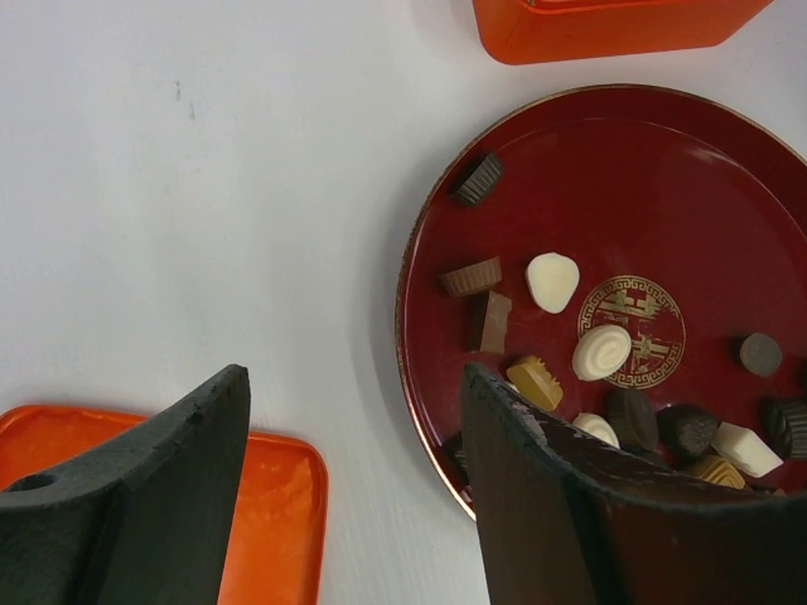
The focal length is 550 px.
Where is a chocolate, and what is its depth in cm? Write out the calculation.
Location: (632, 419)
Edges: (617, 389), (647, 449)
Size in pixels = sqrt((647 - 617)^2 + (449 - 389)^2) = 67 px
Real size: about 3.6 cm
Depth = focal length * real size / size in pixels = 550 * 3.6 / 67 = 29.6 cm
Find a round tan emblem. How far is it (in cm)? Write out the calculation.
Location: (628, 303)
Edges: (605, 282), (664, 379)
Size in pixels = sqrt((664 - 605)^2 + (379 - 282)^2) = 114 px
Real size: about 6.9 cm
Depth = focal length * real size / size in pixels = 550 * 6.9 / 114 = 33.3 cm
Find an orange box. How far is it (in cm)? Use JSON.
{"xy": [531, 30], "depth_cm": 32.6}
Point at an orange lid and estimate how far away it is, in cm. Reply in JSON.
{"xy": [38, 435], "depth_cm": 29.6}
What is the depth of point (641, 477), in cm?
7.3
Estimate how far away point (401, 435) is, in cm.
31.5
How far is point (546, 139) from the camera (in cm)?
34.6
